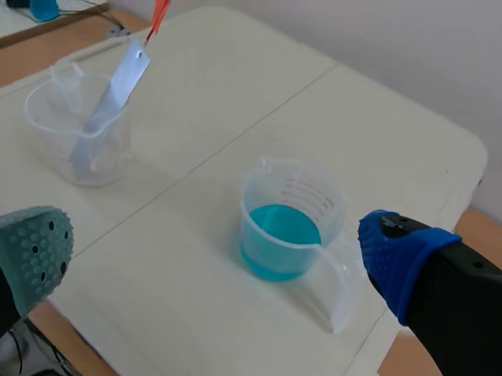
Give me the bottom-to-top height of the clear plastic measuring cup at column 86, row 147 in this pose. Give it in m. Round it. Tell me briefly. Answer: It stands 0.09 m high.
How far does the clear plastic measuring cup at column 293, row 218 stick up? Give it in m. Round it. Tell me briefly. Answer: It's 0.08 m tall.
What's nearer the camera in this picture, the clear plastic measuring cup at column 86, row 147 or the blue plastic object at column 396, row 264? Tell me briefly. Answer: The blue plastic object is the nearer one.
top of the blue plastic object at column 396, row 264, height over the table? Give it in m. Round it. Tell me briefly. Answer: It reaches 0.25 m.
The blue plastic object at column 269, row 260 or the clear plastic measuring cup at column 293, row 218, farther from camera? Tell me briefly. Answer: The clear plastic measuring cup is more distant.
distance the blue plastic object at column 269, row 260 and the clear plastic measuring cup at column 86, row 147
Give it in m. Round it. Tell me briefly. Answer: I get 0.20 m.
